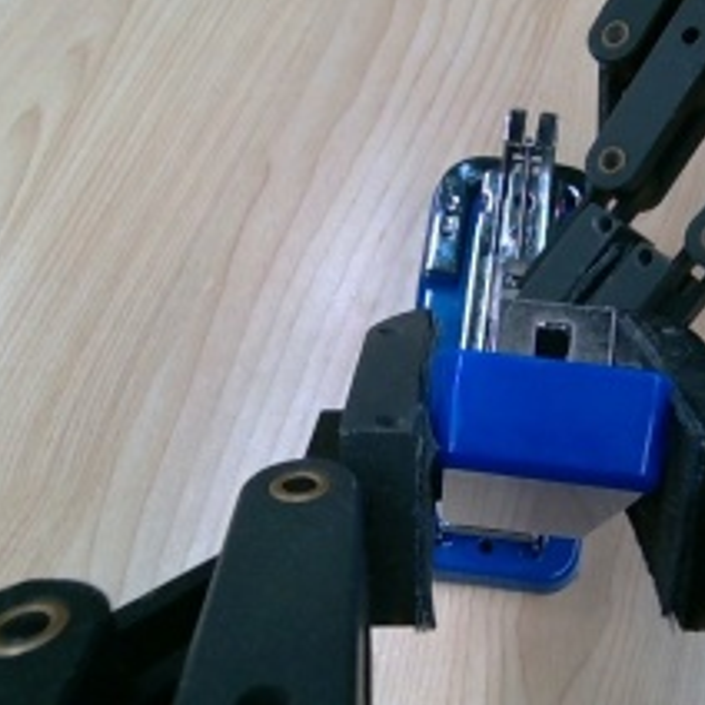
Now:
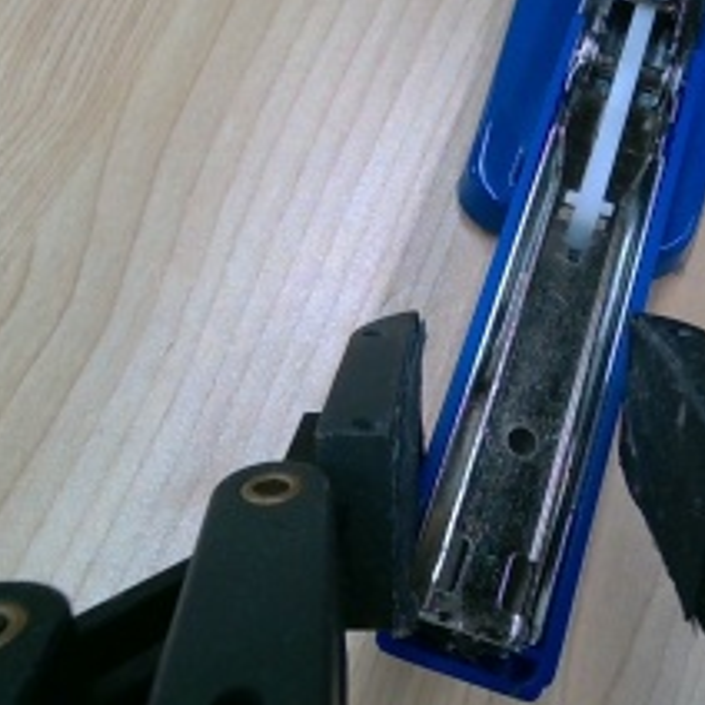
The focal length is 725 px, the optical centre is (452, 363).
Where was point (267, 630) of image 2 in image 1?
on the gripper
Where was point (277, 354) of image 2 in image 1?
hidden
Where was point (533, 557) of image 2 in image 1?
moved
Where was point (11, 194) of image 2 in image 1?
[22, 569]
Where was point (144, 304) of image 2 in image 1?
hidden
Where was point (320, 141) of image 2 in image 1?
hidden
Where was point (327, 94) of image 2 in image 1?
[265, 454]
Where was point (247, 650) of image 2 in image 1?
on the gripper
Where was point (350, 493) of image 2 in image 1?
on the gripper
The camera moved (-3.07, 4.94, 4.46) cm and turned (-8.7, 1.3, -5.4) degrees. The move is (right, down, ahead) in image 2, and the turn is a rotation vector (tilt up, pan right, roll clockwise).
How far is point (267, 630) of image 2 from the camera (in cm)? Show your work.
Same point in image 1: it moves with the camera, so can't triangulate
Depth by eye ≈ 5.5 cm
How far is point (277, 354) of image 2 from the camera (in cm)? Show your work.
Same point in image 1: hidden, so can't triangulate
Depth by eye ≈ 14.1 cm
